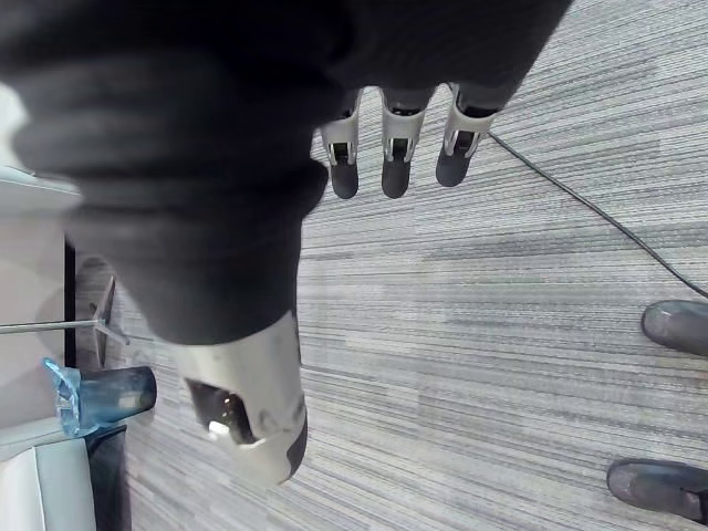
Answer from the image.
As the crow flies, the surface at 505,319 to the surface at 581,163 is 27.5 cm.
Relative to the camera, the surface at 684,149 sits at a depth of 44.9 cm.
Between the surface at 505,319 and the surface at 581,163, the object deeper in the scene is the surface at 505,319.
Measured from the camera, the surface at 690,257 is 45.2 cm away.
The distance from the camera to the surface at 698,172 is 44.2 cm.
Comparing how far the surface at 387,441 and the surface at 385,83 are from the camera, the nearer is the surface at 385,83.
